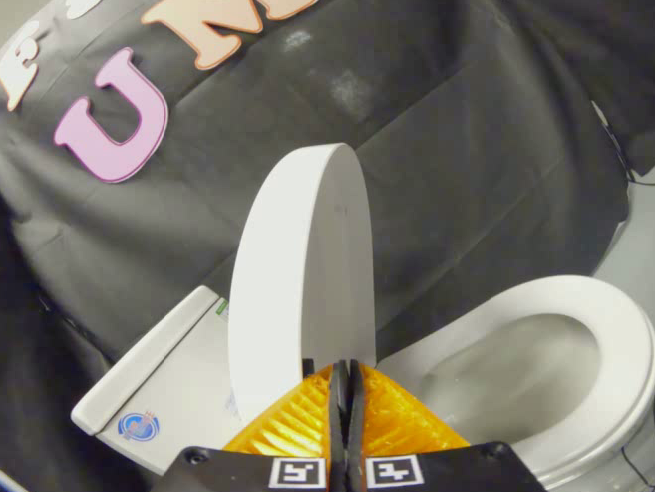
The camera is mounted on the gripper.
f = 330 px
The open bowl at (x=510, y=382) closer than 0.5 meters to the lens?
yes
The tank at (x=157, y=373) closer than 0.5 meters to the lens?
yes
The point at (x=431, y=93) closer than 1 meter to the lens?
yes
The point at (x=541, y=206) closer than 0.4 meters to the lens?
no
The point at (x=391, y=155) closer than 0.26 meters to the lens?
no
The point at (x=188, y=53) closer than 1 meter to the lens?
yes
